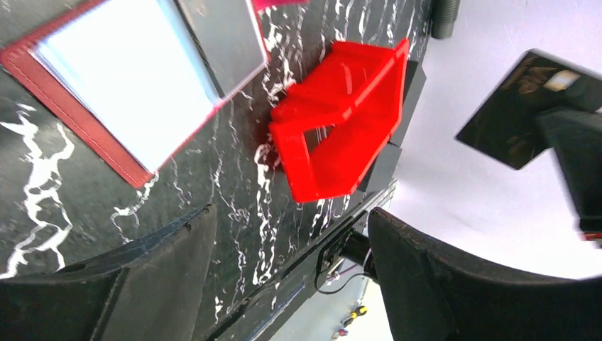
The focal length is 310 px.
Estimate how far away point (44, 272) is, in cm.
18.7
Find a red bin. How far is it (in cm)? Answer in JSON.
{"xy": [348, 97], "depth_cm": 28.3}
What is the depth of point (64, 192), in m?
0.18
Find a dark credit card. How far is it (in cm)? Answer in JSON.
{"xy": [546, 83], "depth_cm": 18.6}
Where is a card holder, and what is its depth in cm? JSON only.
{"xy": [19, 62], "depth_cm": 14.3}
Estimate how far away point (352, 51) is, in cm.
34.1
